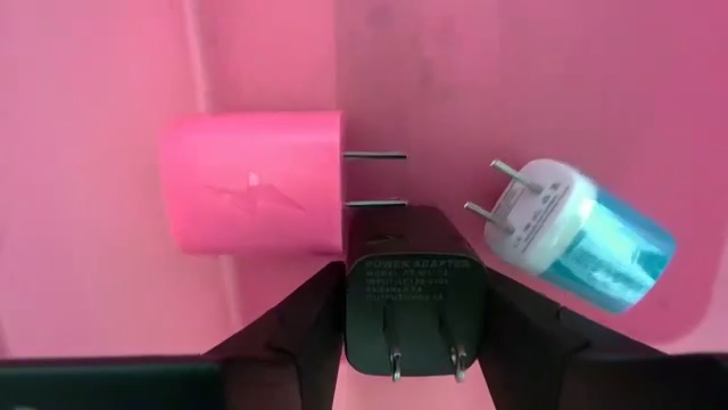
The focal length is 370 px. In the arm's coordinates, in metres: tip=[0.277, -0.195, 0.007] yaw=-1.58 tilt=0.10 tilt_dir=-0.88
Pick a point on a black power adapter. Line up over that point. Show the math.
Black power adapter: at (414, 289)
Where the gripper would land: (401, 273)
Error right in the picture ≈ -0.001 m
Error up in the picture ≈ 0.009 m, ignoring height (the point only appears below the landing spot because of the viewpoint)
Picture right, in the arm's axes = (cos(yaw), sin(yaw)) = (cos(-1.58), sin(-1.58)) = (-0.009, -1.000)
Picture up, in the arm's axes = (-sin(yaw), cos(yaw)) = (1.000, -0.009)
Move = error right · picture right + error up · picture up = -0.001 · (-0.009, -1.000) + 0.009 · (1.000, -0.009) = (0.009, 0.001) m
Goal = tip + move = (0.277, -0.195) + (0.009, 0.001) = (0.286, -0.194) m
Length of the move = √(0.009² + 0.001²) = 0.009 m
Lined up before moving (within 0.02 m)? 0.009 < 0.02, so yes
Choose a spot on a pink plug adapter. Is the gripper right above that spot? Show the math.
Pink plug adapter: at (253, 181)
Where the gripper would land: (401, 273)
Error right in the picture ≈ -0.036 m
Error up in the picture ≈ 0.033 m
Picture right, in the arm's axes = (cos(yaw), sin(yaw)) = (cos(-1.58), sin(-1.58)) = (-0.009, -1.000)
Picture up, in the arm's axes = (-sin(yaw), cos(yaw)) = (1.000, -0.009)
Move = error right · picture right + error up · picture up = -0.036 · (-0.009, -1.000) + 0.033 · (1.000, -0.009) = (0.033, 0.036) m
Goal = tip + move = (0.277, -0.195) + (0.033, 0.036) = (0.310, -0.159) m
Length of the move = √(0.033² + 0.036²) = 0.049 m
Lined up (within 0.02 m)? 0.049 ≥ 0.02, so no
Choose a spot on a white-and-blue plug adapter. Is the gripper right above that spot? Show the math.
White-and-blue plug adapter: at (579, 232)
Where the gripper would land: (401, 273)
Error right in the picture ≈ 0.040 m
Error up in the picture ≈ 0.018 m
Picture right, in the arm's axes = (cos(yaw), sin(yaw)) = (cos(-1.58), sin(-1.58)) = (-0.009, -1.000)
Picture up, in the arm's axes = (-sin(yaw), cos(yaw)) = (1.000, -0.009)
Move = error right · picture right + error up · picture up = 0.040 · (-0.009, -1.000) + 0.018 · (1.000, -0.009) = (0.018, -0.040) m
Goal = tip + move = (0.277, -0.195) + (0.018, -0.040) = (0.295, -0.235) m
Length of the move = √(0.018² + (-0.040)²) = 0.044 m
Lined up (within 0.02 m)? 0.044 ≥ 0.02, so no
